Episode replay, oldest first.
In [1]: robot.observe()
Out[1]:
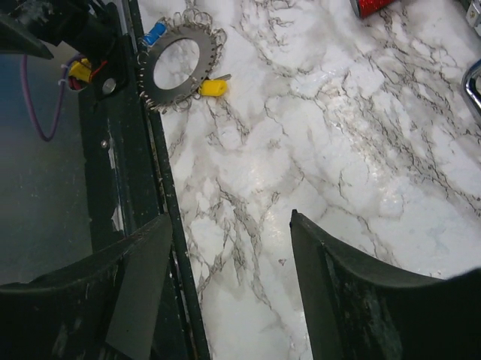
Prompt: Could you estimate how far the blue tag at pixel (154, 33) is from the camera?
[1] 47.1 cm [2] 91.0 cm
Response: [1] 47.1 cm

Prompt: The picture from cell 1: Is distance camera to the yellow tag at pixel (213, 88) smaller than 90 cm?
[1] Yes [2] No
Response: [1] Yes

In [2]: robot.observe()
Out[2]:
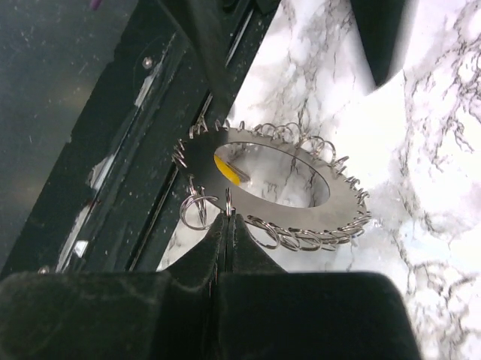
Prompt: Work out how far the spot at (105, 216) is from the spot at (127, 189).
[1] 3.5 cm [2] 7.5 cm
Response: [1] 3.5 cm

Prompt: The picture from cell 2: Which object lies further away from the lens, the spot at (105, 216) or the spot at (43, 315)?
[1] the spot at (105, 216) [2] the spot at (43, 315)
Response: [1] the spot at (105, 216)

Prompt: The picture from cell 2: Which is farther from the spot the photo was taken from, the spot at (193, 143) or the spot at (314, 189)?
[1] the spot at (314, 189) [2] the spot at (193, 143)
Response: [1] the spot at (314, 189)

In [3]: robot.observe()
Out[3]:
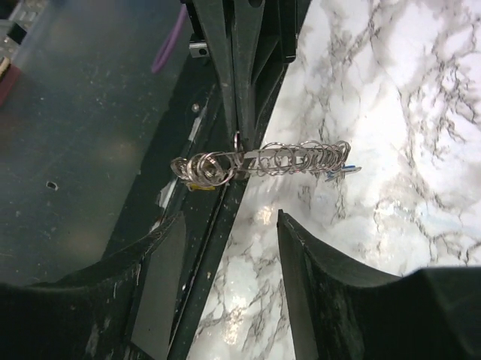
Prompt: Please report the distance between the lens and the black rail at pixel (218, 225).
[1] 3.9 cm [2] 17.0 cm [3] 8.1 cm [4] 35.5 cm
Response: [4] 35.5 cm

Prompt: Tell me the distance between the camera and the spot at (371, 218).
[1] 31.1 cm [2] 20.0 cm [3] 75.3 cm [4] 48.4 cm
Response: [1] 31.1 cm

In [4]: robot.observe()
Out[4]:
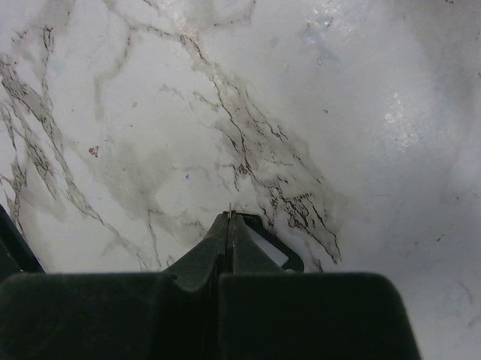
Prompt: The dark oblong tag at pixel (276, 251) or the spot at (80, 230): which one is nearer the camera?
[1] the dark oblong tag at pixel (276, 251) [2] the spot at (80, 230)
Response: [1] the dark oblong tag at pixel (276, 251)

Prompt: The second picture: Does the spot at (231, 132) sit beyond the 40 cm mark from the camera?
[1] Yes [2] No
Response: [2] No

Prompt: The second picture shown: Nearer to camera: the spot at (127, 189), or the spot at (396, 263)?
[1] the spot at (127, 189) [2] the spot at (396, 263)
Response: [2] the spot at (396, 263)

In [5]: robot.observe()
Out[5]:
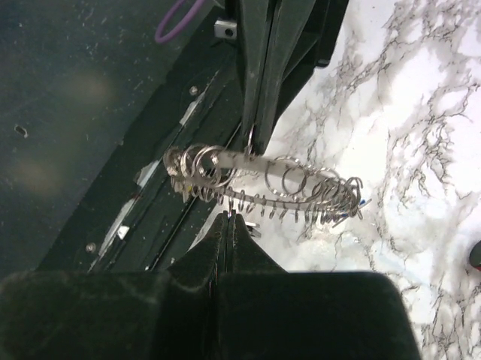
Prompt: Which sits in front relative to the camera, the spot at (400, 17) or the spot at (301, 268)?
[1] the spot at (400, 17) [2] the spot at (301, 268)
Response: [2] the spot at (301, 268)

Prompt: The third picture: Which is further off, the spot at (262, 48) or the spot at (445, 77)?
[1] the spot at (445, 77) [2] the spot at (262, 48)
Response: [1] the spot at (445, 77)

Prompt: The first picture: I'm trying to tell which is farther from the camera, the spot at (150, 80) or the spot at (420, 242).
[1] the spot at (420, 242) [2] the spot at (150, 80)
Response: [2] the spot at (150, 80)

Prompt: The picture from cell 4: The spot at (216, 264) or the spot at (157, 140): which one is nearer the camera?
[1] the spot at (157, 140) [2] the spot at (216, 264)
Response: [2] the spot at (216, 264)

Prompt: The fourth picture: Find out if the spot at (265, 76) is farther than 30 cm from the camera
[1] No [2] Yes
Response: [1] No

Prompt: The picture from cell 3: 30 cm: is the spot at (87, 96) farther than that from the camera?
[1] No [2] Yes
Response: [2] Yes

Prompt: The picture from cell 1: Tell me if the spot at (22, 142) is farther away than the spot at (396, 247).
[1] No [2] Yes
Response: [2] Yes

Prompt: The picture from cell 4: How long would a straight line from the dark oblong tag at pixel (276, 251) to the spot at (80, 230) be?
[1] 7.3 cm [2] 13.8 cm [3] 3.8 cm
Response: [2] 13.8 cm

